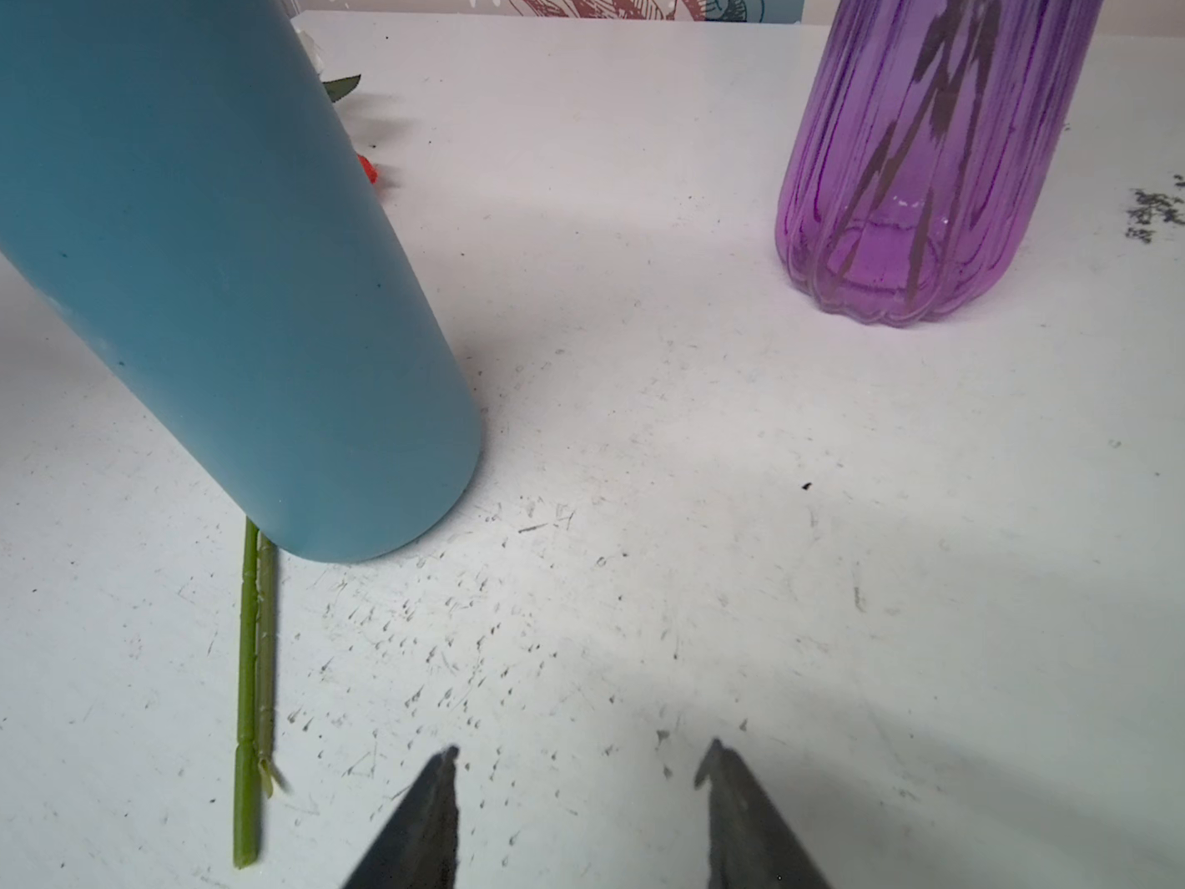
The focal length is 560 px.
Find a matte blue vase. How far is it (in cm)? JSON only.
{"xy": [105, 100], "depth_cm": 10.8}
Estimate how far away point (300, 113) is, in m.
0.14
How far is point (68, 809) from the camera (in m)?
0.19
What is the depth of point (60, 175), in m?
0.11
